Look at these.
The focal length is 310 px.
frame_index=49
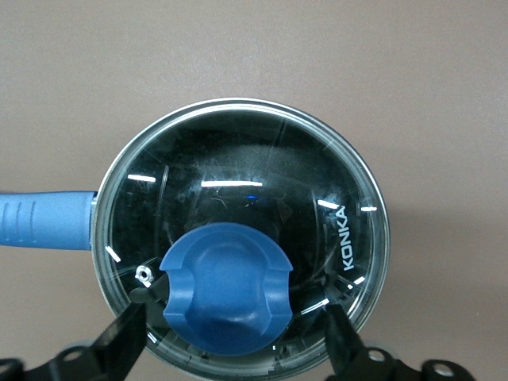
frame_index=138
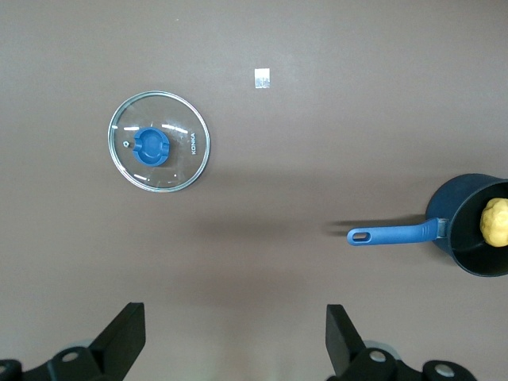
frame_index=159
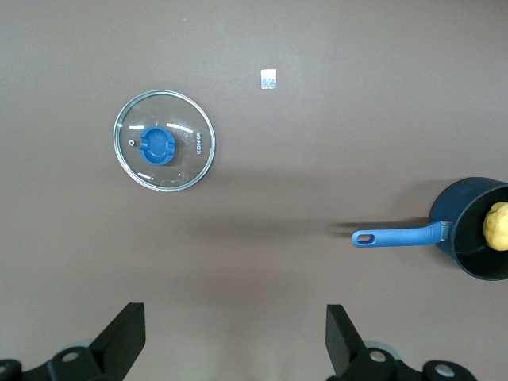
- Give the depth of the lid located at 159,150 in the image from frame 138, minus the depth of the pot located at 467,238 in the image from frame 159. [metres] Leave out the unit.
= -0.075
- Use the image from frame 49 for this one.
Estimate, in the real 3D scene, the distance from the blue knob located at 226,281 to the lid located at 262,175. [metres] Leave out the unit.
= 0.063
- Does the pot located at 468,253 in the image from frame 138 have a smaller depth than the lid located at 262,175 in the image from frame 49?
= no
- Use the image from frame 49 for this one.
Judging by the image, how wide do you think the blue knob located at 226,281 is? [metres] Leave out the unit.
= 0.052
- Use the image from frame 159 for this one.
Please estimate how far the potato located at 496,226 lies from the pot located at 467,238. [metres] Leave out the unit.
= 0.056
